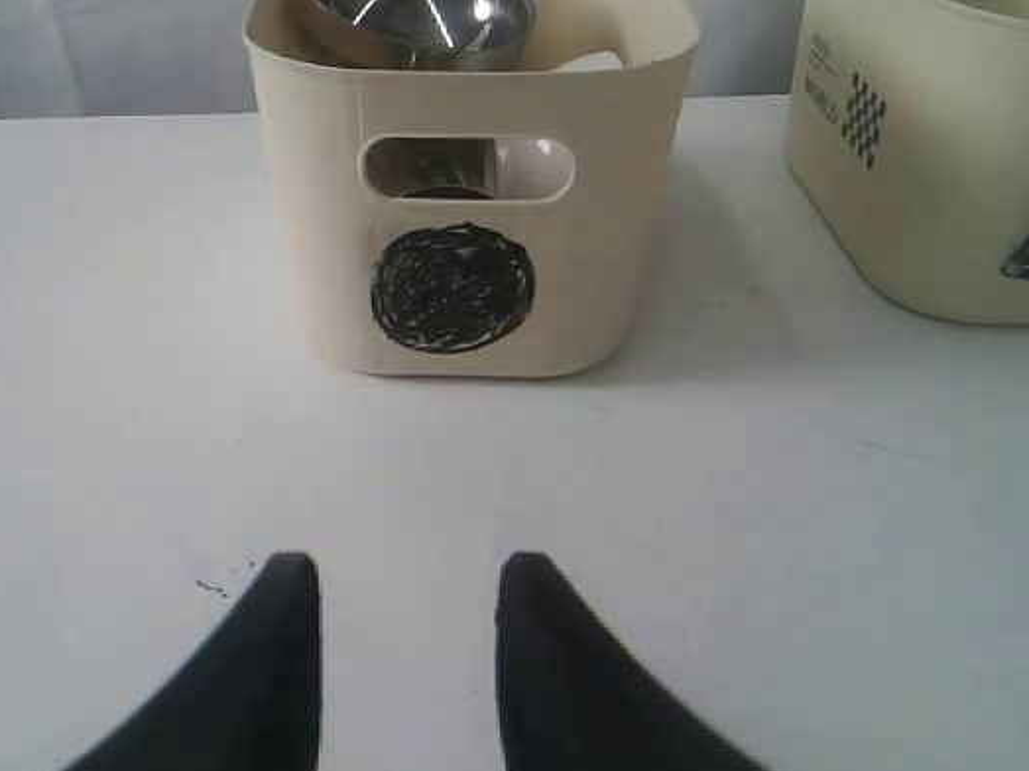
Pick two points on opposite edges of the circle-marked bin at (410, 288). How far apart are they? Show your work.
Actual size ≈ 14.8 cm
Edges: (268, 156), (667, 156)
Apparent size = 667 - 268 = 399 px
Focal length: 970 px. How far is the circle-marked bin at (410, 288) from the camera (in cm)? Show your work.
Distance = focal length * actual size / apparent size = 970 * 14.8 / 399 = 36.0 cm
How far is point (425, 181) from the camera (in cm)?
39.1
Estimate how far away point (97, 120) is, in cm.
69.1
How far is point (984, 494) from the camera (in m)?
0.366
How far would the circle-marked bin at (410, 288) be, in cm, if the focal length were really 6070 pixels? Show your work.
Distance = focal length * actual size / apparent size = 6070 * 14.8 / 399 = 225.2 cm
